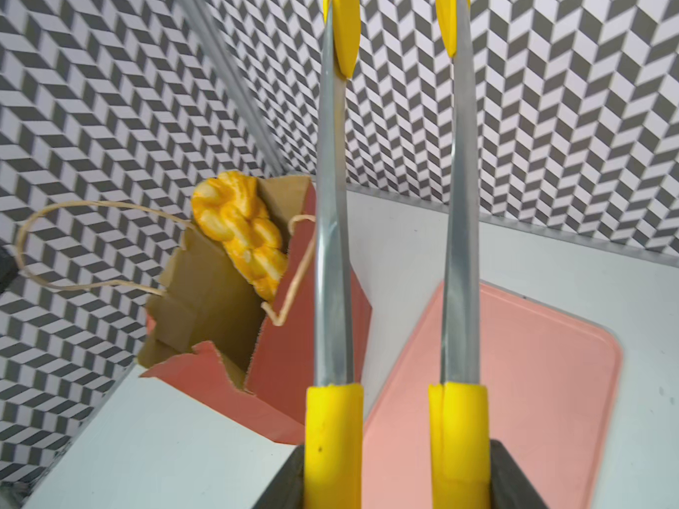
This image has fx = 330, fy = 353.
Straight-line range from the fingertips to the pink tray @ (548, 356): 0.45 metres.
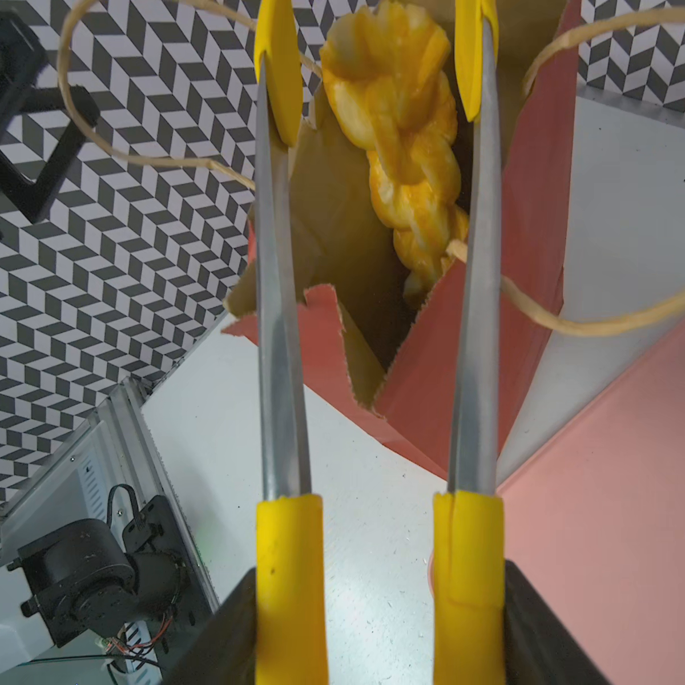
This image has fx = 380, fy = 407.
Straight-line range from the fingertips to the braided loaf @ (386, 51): 0.20 metres.
